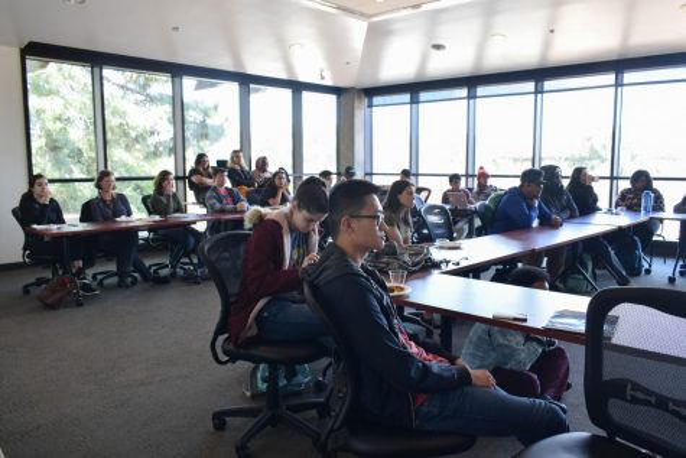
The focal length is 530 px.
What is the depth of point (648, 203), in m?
6.162
